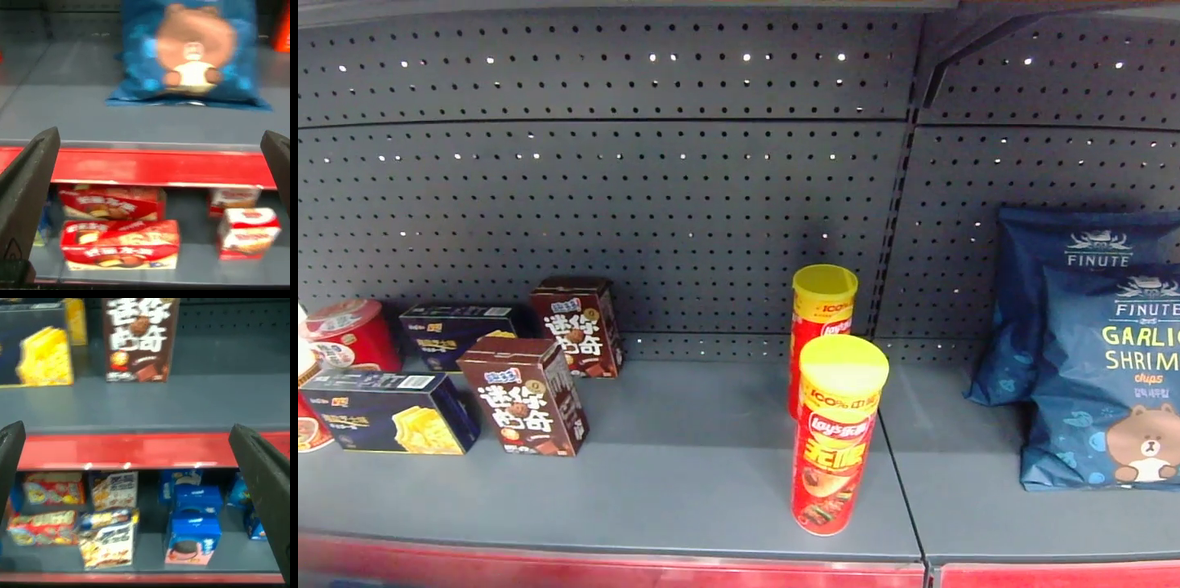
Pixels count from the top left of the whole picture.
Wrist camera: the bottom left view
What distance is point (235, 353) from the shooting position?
482 millimetres

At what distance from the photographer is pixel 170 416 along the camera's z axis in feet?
1.09

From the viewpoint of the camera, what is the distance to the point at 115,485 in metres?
0.62

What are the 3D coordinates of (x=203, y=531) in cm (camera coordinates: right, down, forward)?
(11.4, 17.5, 53.9)

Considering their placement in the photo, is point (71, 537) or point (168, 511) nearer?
point (71, 537)

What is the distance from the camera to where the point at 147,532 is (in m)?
0.67

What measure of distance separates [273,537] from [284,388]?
1.181ft

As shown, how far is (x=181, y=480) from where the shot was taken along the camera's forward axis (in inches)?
26.21

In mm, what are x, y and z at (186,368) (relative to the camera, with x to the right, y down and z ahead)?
(64, -120, 432)

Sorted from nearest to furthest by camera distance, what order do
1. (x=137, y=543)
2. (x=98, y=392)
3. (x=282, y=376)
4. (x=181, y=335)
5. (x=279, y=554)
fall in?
(x=279, y=554) → (x=98, y=392) → (x=282, y=376) → (x=181, y=335) → (x=137, y=543)

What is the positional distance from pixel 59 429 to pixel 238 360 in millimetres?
327

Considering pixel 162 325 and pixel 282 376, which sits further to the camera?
pixel 282 376

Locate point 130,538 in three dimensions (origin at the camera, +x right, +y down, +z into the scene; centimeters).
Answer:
(-3.0, 19.7, 53.8)

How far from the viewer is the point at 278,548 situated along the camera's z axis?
9.4 cm

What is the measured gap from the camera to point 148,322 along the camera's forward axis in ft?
1.08

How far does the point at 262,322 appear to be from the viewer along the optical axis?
0.54 m

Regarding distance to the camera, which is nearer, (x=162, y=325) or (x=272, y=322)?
(x=162, y=325)

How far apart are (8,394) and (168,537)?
0.43 meters

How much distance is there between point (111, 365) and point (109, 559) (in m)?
0.42

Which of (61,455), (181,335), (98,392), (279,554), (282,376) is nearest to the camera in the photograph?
(279,554)

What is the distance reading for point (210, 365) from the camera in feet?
1.45

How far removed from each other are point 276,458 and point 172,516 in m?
0.48
